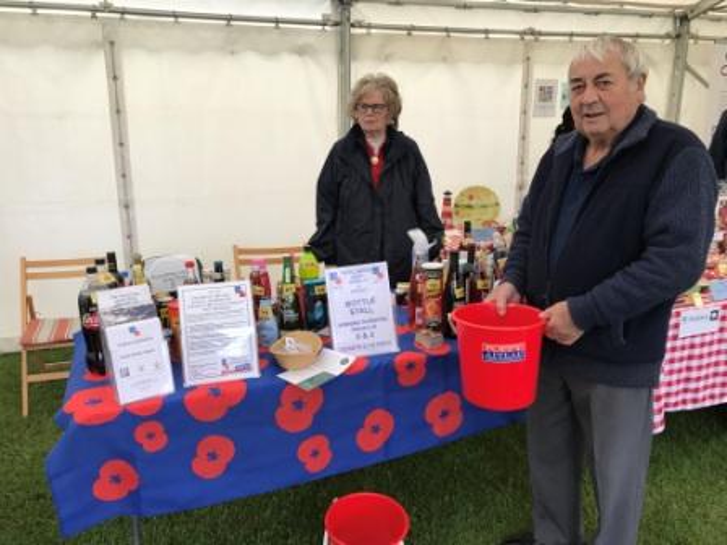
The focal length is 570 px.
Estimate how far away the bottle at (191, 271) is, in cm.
170.5
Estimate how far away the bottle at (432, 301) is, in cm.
164.6
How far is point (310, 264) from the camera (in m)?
1.697
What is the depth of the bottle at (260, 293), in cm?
164.6
